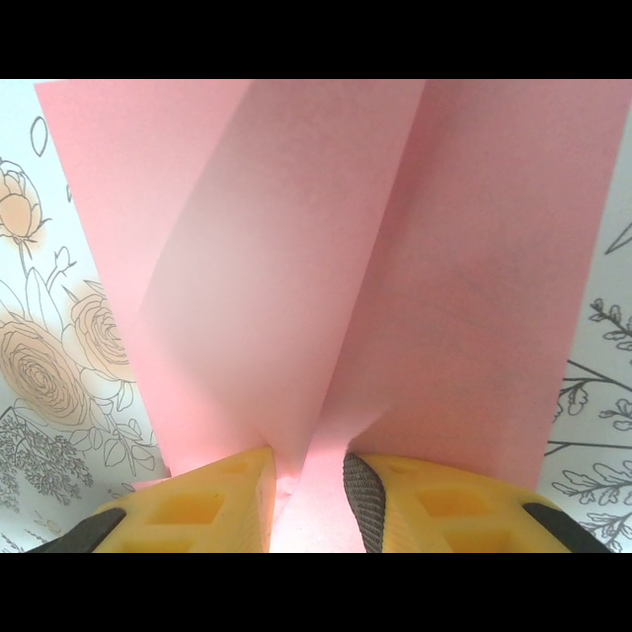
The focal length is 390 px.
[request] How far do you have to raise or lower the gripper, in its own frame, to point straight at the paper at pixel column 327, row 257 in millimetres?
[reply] up: 52mm
